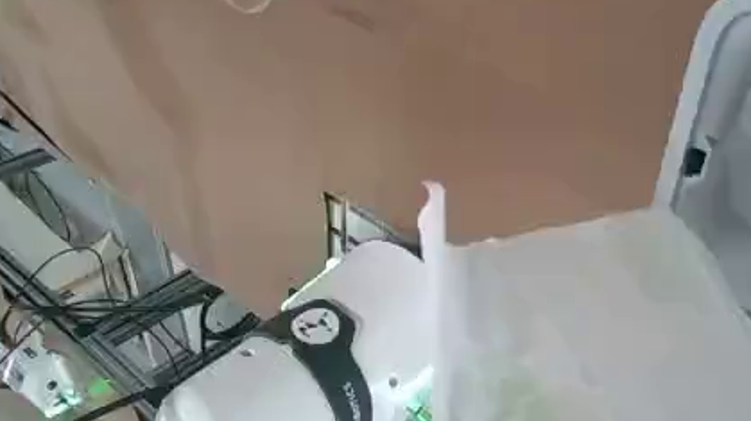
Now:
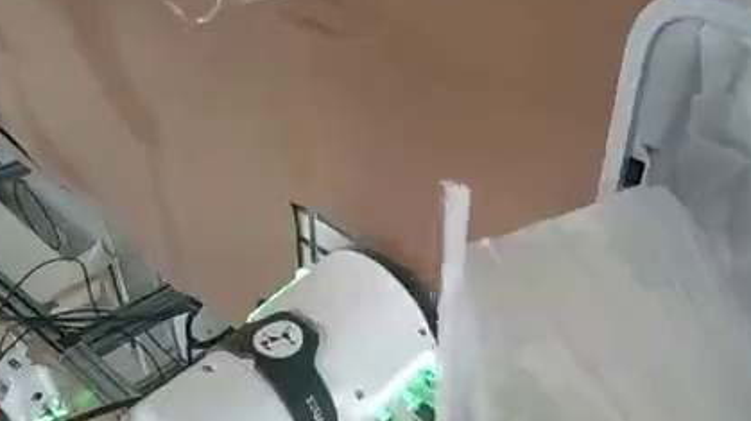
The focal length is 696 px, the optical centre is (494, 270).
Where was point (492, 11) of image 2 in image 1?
[538, 5]
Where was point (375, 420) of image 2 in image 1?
[406, 408]
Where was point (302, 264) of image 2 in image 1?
[332, 254]
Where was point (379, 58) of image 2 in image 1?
[421, 50]
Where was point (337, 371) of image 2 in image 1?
[373, 359]
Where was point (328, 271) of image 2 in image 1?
[362, 261]
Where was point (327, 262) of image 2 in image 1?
[359, 252]
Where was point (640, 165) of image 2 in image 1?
[702, 155]
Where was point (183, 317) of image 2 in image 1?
[197, 309]
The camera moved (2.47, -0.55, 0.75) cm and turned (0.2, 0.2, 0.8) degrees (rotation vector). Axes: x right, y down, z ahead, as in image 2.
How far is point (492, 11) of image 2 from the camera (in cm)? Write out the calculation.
In image 1: (538, 5)
Lens distortion: small
Corrected for the turn = (538, 5) rotated by (-0.2, -0.2, -0.8) degrees = (532, 7)
Disparity in x = 532 − 492 = 40 px
Pixels from centre = 532 − 494 = 38 px
Depth = (focal length × move right − pixels from centre × move ahead) ÷ disparity = (696 × 2.47 − 38 × 0.75) ÷ 40 = (1719.12 − 28.5) ÷ 40 = 1690.62 ÷ 40 = 42.3 cm
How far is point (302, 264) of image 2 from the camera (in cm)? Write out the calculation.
In image 1: (332, 254)
Lens distortion: small
Corrected for the turn = (332, 254) rotated by (-0.2, -0.2, -0.8) degrees = (329, 259)
Disparity in x = 329 − 302 = 27 px
Pixels from centre = 329 − 494 = -165 px
Depth = (focal length × move right − pixels from centre × move ahead) ÷ disparity = (696 × 2.47 − (-165) × 0.75) ÷ 27 = (1719.12 − (-123.75)) ÷ 27 = 1842.87 ÷ 27 = 68.3 cm
